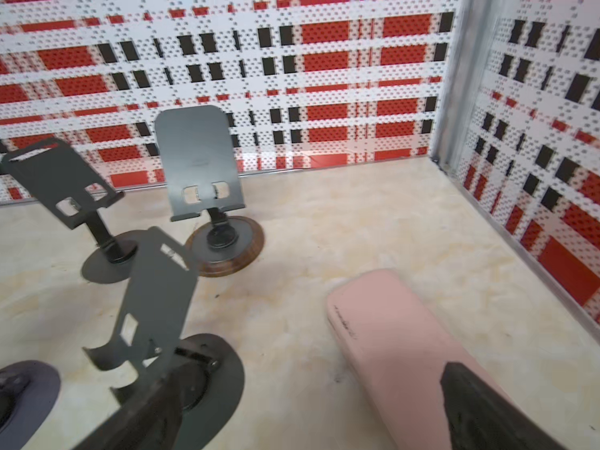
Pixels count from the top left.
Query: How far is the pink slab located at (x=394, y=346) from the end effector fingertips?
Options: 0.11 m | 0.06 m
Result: 0.11 m
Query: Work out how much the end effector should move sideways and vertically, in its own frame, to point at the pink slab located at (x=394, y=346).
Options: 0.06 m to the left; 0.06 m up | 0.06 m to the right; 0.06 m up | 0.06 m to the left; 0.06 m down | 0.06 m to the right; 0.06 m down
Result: 0.06 m to the right; 0.06 m down
